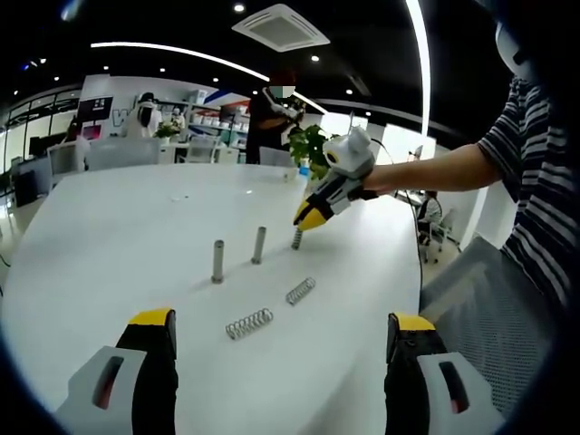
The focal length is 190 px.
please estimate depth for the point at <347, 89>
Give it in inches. The point at <347, 89> appears at a camera distance of 151.9 in.
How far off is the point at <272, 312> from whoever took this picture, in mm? The point at <272, 312> sits 206 mm from the camera.
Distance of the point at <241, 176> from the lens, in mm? The z-distance from the camera to the point at <241, 176> is 894 mm.
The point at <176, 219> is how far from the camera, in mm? In this image, the depth of the point at <176, 219> is roughly 352 mm.
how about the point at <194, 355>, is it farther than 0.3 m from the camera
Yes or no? No
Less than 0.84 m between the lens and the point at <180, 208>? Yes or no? Yes
